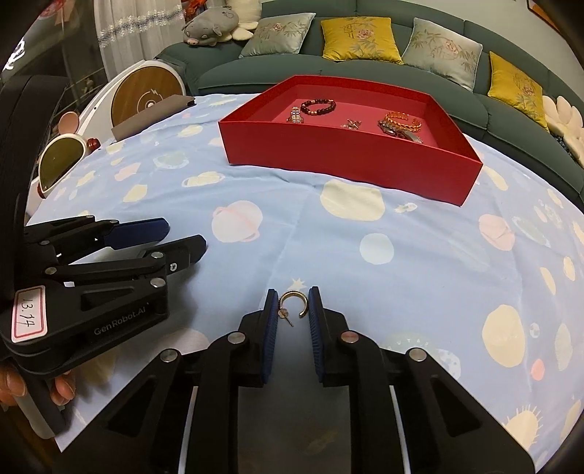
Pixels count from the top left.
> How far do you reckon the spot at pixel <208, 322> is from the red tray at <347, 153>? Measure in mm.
159 millimeters
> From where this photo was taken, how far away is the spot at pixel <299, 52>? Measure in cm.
99.4 centimeters
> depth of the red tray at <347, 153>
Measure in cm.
17.0 centimeters
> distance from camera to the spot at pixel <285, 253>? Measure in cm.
14.6 centimeters
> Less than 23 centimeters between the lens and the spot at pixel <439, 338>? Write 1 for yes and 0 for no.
1
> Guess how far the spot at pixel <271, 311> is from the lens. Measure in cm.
10.0 centimeters
